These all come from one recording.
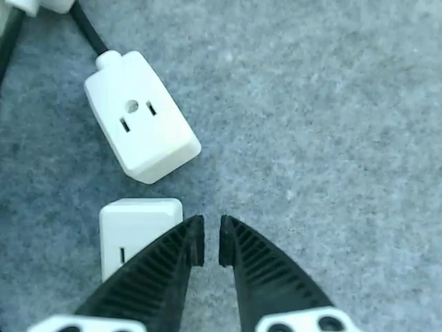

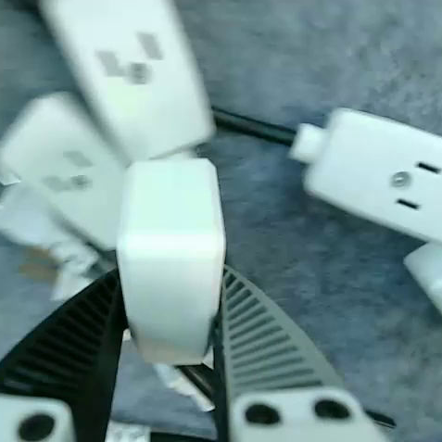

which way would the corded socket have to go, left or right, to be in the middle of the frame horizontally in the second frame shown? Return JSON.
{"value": "left"}
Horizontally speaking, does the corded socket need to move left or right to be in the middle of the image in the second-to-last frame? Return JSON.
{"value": "right"}
